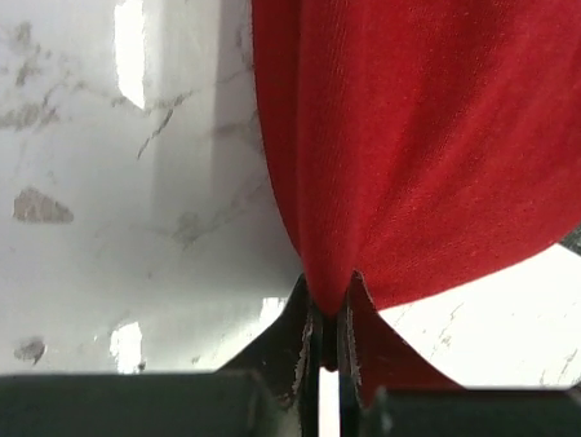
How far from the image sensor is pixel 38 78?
90 millimetres

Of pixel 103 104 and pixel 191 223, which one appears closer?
pixel 103 104

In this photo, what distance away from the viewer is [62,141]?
97mm

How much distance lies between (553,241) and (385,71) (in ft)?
0.40

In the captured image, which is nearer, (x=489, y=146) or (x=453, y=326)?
(x=489, y=146)

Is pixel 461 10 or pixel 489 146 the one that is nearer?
pixel 461 10

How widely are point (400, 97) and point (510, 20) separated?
0.04 metres

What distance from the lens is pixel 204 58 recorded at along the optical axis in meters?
0.10

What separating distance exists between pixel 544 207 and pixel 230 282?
0.410 feet

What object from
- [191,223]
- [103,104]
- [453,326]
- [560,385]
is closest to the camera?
[103,104]

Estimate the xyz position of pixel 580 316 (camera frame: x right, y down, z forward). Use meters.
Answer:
(0.195, 0.066, 0.322)

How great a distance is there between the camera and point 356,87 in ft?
0.37

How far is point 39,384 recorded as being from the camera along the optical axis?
1.40 inches

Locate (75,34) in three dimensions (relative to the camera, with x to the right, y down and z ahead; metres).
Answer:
(-0.037, -0.032, 0.090)

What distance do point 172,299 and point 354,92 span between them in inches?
2.61

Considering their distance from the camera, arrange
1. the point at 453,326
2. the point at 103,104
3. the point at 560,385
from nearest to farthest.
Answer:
the point at 103,104 < the point at 453,326 < the point at 560,385

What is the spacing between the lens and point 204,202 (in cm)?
12.0

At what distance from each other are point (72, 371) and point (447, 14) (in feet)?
0.42

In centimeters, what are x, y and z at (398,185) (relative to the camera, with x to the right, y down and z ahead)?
(3.1, -1.0, 14.4)

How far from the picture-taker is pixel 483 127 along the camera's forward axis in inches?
6.04

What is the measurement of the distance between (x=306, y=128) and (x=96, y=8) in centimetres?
4.7

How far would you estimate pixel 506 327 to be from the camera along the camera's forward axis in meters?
0.26

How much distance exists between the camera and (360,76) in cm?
11.3
